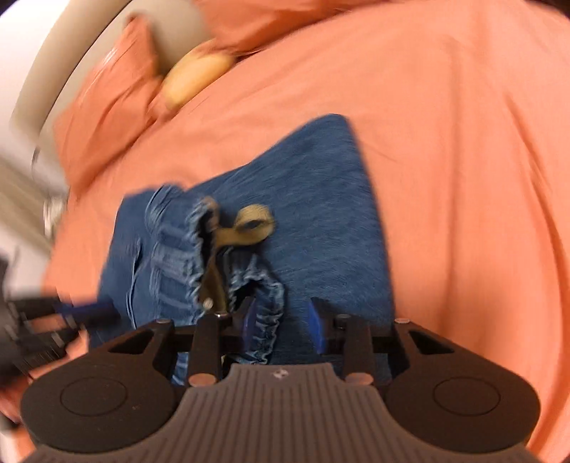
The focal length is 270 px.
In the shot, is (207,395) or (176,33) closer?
(207,395)

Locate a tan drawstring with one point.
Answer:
(249, 228)

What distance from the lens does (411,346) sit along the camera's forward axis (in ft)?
0.225

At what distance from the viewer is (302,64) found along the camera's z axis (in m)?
0.364

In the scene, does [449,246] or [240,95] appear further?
[240,95]

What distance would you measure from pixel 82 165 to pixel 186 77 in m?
0.487

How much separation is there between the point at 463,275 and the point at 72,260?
0.841m

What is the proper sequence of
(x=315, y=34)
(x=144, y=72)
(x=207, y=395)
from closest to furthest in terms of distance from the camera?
(x=207, y=395)
(x=315, y=34)
(x=144, y=72)

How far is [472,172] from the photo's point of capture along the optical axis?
162mm

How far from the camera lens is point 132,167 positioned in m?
0.567

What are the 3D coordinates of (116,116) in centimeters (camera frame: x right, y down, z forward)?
(-46.5, -34.9, 56.9)

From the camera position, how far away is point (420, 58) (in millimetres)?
238

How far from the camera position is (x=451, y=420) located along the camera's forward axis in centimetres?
3.8

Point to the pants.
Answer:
(320, 213)

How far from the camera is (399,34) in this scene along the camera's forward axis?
27.8 cm

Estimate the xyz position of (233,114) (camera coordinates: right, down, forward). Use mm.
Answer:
(-81, -208, 391)

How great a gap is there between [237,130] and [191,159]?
0.307 feet

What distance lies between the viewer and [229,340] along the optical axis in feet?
0.279

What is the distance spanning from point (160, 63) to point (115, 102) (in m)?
0.214

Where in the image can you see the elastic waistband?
(263, 306)
